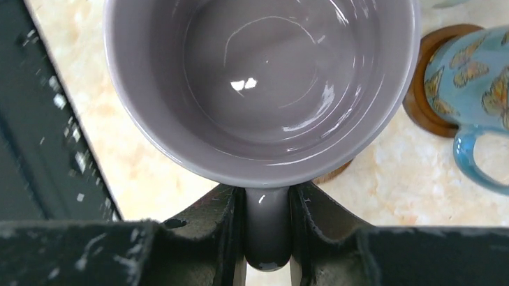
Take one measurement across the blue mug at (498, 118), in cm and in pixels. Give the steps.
Real span ≈ 12.0 cm
Endpoints: (498, 27), (498, 192)
Span in the image = 192 - 27 = 165 px
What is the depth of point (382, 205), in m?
0.314
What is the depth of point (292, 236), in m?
0.040
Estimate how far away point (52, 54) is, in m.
0.273
